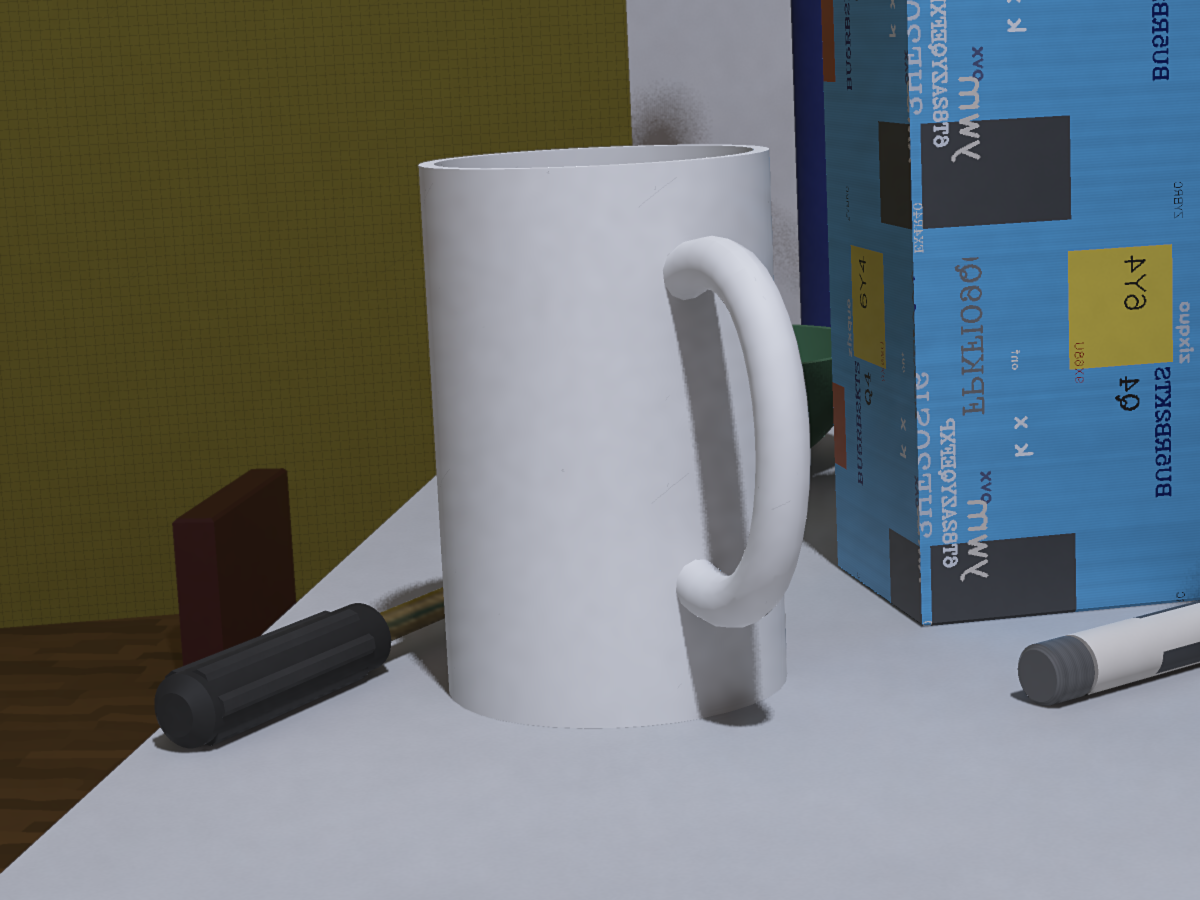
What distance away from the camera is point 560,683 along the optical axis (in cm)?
47.5

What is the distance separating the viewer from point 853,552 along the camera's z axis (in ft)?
1.93

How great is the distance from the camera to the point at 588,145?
10.943ft

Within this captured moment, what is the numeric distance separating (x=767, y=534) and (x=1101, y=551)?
132 mm

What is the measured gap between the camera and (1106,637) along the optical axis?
0.48 metres

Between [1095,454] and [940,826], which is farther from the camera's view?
[1095,454]

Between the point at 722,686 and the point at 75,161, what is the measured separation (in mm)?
2880

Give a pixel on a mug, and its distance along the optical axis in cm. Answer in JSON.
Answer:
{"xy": [612, 432], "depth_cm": 46.5}

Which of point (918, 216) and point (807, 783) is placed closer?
point (807, 783)

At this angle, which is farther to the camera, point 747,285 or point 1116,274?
point 1116,274

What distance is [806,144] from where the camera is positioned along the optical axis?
86.9 centimetres

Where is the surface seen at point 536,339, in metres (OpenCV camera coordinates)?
(-0.012, -0.021, 0.464)

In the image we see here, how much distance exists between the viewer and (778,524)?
44.0 centimetres

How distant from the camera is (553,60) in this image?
3.31m

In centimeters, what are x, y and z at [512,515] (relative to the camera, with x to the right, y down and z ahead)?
(-1.7, 1.3, 47.3)

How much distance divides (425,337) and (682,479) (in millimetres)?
2891

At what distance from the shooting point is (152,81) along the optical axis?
3.23 m
